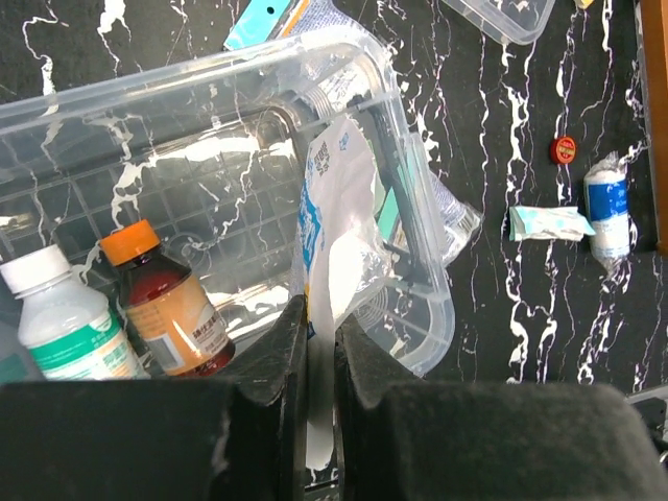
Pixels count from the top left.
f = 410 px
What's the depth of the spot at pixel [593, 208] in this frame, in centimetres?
Somewhere near 39.3 centimetres.
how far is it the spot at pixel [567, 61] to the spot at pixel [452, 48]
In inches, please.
About 5.2 inches apart.
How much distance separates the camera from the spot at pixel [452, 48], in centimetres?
The depth is 32.6 centimetres.
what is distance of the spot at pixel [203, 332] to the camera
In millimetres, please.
Roughly 238 millimetres from the viewpoint.
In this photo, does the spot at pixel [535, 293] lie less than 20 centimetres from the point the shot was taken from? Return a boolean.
false
